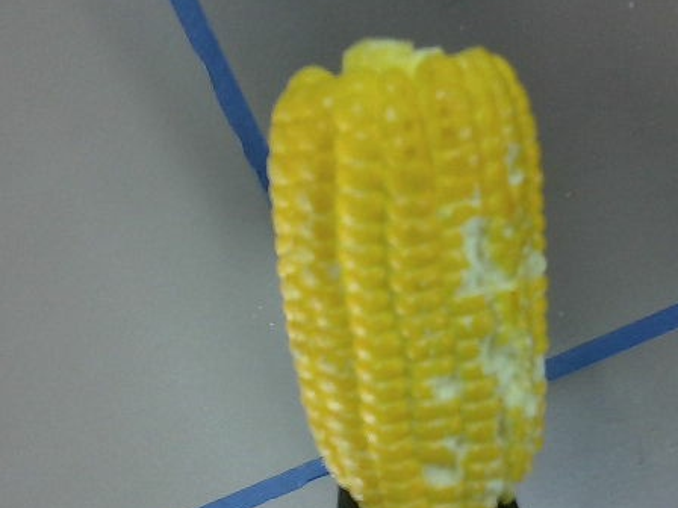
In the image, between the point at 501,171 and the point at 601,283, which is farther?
the point at 601,283

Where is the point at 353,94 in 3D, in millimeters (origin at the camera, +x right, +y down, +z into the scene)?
(2, -26, 115)

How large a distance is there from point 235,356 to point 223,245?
48 millimetres

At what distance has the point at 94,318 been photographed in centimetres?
30.1

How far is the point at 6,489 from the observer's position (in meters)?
0.32

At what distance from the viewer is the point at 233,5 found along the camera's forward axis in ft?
0.91

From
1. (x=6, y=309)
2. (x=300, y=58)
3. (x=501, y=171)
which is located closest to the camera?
(x=501, y=171)

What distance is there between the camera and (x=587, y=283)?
0.29 metres

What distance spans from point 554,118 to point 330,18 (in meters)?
0.10

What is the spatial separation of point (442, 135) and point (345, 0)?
180 mm

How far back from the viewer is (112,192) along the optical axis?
29.1 centimetres

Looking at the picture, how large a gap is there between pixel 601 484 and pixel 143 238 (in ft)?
0.74

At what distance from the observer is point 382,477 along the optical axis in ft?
0.41

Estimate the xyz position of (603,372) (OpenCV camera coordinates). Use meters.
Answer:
(0.113, 0.051, 0.295)

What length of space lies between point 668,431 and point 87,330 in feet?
0.83

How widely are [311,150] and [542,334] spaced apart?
56 millimetres

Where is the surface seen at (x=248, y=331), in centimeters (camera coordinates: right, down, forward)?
(-3.8, 3.3, 30.0)

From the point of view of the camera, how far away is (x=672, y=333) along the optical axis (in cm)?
29.0

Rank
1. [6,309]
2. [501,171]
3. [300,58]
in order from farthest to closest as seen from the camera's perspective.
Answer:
[6,309], [300,58], [501,171]

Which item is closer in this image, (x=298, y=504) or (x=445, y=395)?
(x=445, y=395)

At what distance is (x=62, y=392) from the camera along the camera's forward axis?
308mm

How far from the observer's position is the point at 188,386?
30.5cm
